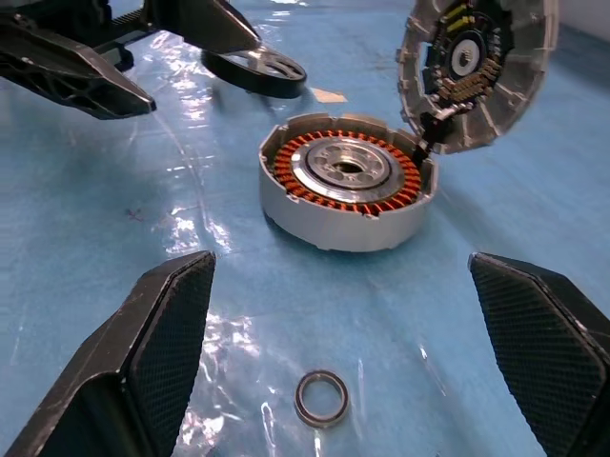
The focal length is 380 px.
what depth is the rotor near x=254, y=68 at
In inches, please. 10.9 inches
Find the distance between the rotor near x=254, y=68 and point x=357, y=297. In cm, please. 19.3 centimetres
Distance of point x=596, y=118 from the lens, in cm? 32.4 centimetres
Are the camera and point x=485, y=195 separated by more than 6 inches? yes
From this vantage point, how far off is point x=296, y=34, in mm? 414 millimetres
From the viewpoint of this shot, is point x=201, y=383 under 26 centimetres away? yes
